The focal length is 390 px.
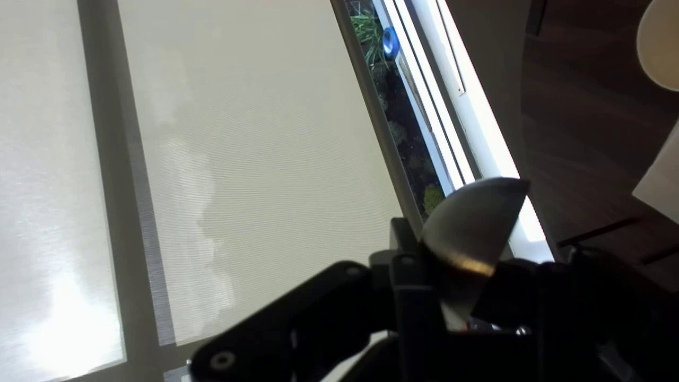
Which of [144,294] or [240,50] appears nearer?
[144,294]

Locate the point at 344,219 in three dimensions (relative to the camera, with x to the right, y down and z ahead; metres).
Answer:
(0.005, 0.062, 0.911)

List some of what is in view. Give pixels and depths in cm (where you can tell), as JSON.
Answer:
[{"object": "window blind", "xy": [264, 132]}, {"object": "spoon", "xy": [475, 220], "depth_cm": 13.7}]

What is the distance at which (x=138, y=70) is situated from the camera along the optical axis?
958 mm

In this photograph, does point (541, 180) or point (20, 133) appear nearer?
point (541, 180)

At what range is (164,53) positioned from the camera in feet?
3.222

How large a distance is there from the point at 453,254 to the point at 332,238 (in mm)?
770

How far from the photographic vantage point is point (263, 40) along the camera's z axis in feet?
3.404

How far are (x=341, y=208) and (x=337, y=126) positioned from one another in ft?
0.716

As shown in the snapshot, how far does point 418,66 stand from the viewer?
123.8 cm

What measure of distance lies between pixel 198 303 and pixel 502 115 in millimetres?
733

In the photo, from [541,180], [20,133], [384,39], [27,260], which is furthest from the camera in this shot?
[384,39]

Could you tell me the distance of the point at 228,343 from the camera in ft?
0.294

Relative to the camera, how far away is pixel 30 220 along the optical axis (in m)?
0.815

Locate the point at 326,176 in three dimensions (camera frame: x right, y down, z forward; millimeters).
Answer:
(-37, -39, 939)

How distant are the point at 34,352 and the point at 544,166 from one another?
0.975m

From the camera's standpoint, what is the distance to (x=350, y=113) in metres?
1.008

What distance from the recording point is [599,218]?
1.762 ft
